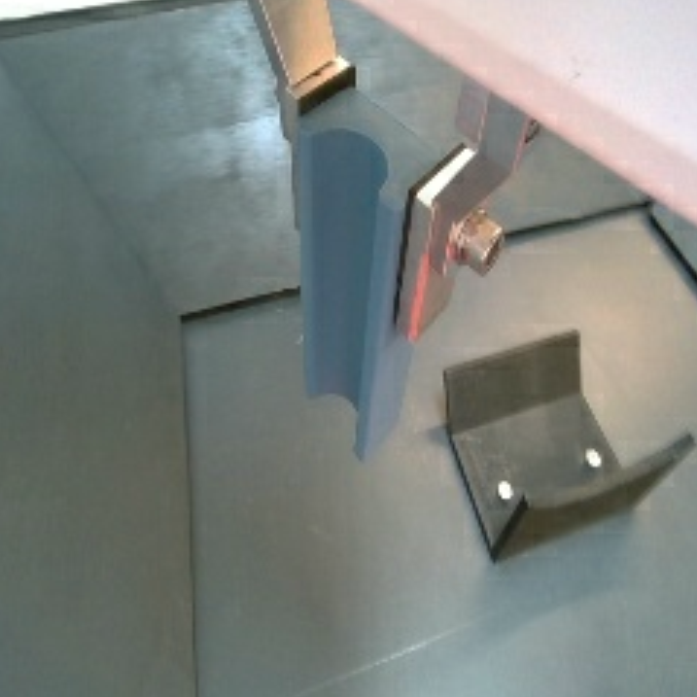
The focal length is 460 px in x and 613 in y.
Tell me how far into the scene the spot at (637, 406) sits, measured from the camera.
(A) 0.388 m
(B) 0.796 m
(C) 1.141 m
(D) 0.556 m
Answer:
A
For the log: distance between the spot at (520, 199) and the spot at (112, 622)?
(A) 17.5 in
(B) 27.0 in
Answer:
A
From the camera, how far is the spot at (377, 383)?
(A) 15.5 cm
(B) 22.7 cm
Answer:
A
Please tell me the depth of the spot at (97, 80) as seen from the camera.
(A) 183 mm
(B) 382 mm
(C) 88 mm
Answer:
B
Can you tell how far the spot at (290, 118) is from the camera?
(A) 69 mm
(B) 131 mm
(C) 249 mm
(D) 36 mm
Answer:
B
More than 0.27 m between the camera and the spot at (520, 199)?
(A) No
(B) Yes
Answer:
B
